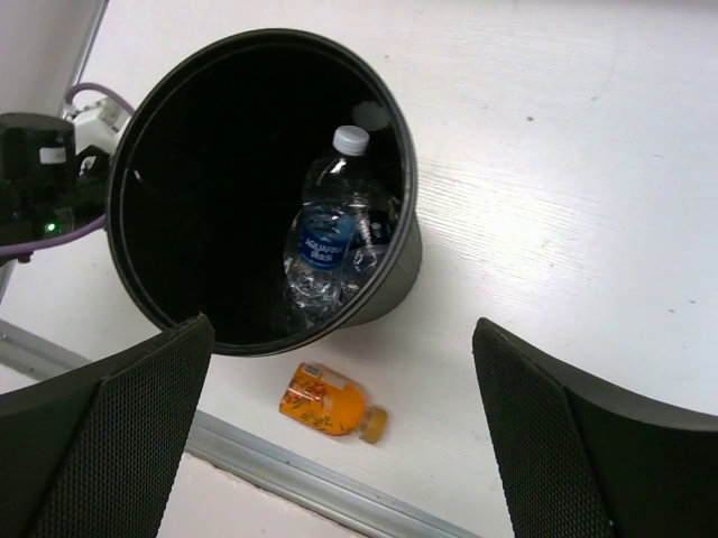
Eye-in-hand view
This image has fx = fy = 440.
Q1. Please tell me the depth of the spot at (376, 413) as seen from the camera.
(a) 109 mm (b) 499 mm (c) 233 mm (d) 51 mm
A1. b

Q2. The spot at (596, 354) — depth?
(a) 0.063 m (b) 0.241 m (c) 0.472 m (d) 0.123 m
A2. c

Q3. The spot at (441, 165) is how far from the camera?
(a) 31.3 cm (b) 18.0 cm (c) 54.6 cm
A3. c

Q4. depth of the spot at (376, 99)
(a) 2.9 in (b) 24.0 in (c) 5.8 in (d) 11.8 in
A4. d

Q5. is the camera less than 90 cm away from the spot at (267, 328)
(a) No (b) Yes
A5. b

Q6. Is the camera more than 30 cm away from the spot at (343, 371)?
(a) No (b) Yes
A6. b

